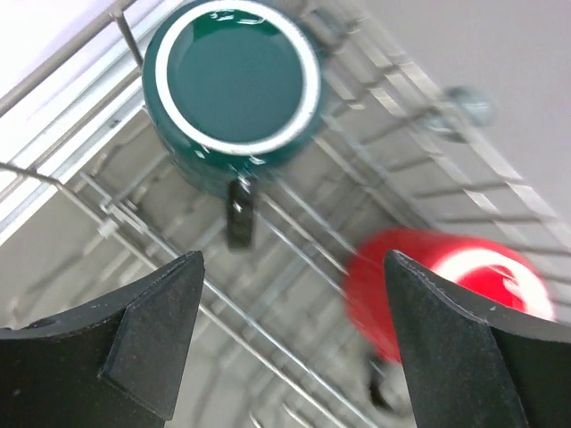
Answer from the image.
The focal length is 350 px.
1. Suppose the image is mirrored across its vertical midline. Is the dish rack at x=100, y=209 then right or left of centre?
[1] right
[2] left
1
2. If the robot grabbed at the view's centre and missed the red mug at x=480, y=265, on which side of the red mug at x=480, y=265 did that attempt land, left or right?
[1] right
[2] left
2
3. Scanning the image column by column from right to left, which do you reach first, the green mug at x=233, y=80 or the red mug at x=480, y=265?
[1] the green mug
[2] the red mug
2
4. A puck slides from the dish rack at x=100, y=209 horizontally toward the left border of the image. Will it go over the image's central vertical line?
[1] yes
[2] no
2
